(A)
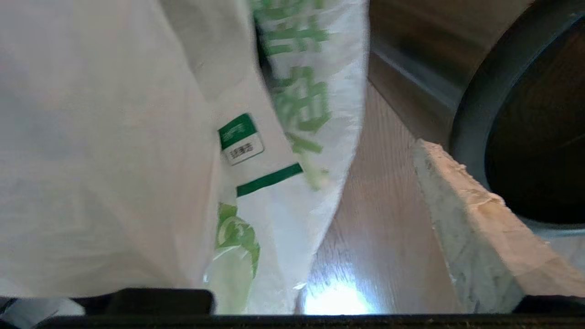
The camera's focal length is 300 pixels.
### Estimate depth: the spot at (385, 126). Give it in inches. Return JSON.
{"value_in": 23.1}

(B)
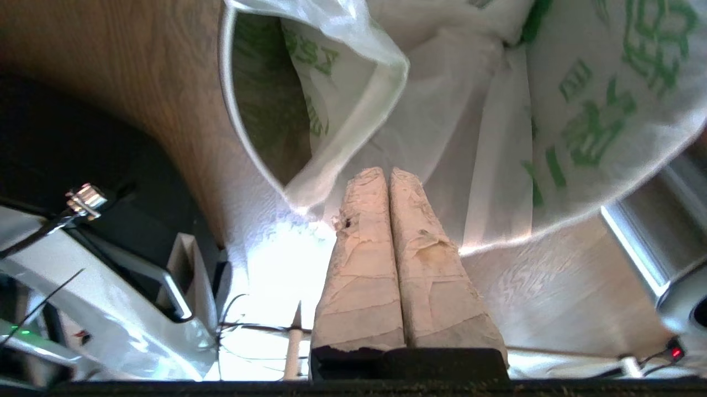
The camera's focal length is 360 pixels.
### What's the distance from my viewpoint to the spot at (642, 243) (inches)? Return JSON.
{"value_in": 10.8}

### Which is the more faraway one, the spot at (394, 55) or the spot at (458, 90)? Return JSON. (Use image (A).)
{"value": "spot at (394, 55)"}

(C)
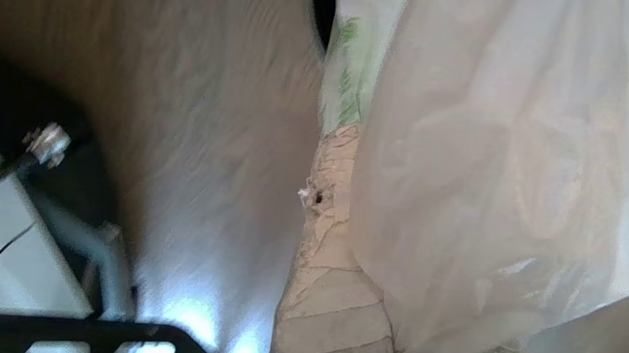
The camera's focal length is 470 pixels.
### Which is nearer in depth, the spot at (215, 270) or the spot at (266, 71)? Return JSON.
{"value": "spot at (266, 71)"}

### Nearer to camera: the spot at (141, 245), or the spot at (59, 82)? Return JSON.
{"value": "spot at (59, 82)"}

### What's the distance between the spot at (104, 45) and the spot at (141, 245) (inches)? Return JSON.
{"value_in": 13.2}

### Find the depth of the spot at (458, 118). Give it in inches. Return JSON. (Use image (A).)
{"value_in": 7.7}

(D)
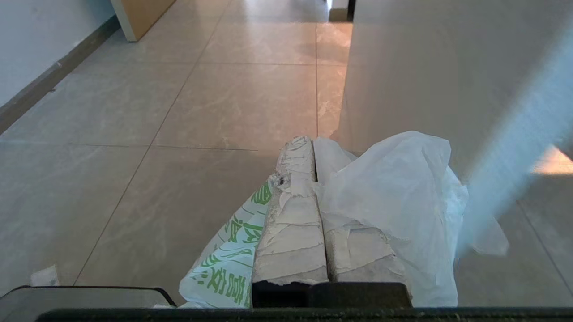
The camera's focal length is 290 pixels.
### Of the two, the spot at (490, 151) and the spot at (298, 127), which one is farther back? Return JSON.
{"value": "spot at (298, 127)"}

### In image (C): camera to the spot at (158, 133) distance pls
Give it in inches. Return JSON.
{"value_in": 25.8}

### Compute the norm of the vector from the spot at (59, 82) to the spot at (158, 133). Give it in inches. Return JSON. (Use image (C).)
{"value_in": 5.2}

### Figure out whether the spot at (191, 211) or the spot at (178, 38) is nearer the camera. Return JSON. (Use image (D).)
{"value": "spot at (191, 211)"}

